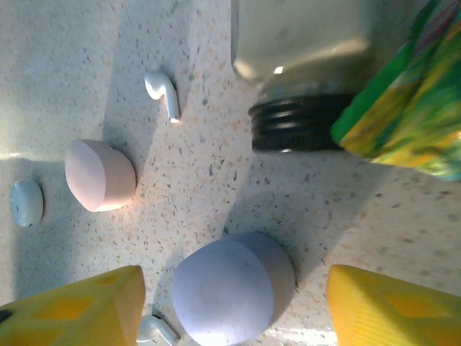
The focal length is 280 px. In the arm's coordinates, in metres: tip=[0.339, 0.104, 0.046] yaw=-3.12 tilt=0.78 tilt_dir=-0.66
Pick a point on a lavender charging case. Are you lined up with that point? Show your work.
Lavender charging case: pixel (230, 287)
Where the gripper would land if lowered straight down: (257, 270)
Error right in the image ≈ -0.010 m
Error up in the image ≈ -0.009 m
Image right, in the arm's axes = (cos(yaw), sin(yaw)) = (cos(-3.12), sin(-3.12)) = (-1.000, -0.022)
Image up, in the arm's axes = (-sin(yaw), cos(yaw)) = (0.022, -1.000)
Move = error right * image right + error up * image up = -0.010 * (-1.000, -0.022) + (-0.009) * (0.022, -1.000) = (0.010, 0.009) m
Target = tip + move = (0.339, 0.104) + (0.010, 0.009) = (0.349, 0.113) m
Distance to move = sqrt(0.010^2 + 0.009^2) = 0.013 m
Lined up (within 0.02 m)? 0.013 < 0.02, so yes
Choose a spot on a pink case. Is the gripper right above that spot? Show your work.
Pink case: pixel (101, 174)
Where the gripper would land if lowered straight down: (257, 270)
Error right in the image ≈ -0.110 m
Error up in the image ≈ 0.035 m
Image right, in the arm's axes = (cos(yaw), sin(yaw)) = (cos(-3.12), sin(-3.12)) = (-1.000, -0.022)
Image up, in the arm's axes = (-sin(yaw), cos(yaw)) = (0.022, -1.000)
Move = error right * image right + error up * image up = -0.110 * (-1.000, -0.022) + 0.035 * (0.022, -1.000) = (0.111, -0.033) m
Target = tip + move = (0.339, 0.104) + (0.111, -0.033) = (0.450, 0.071) m
Distance to move = sqrt(0.111^2 + (-0.033)^2) = 0.116 m
Lined up (within 0.02 m)? 0.116 >= 0.02, so no
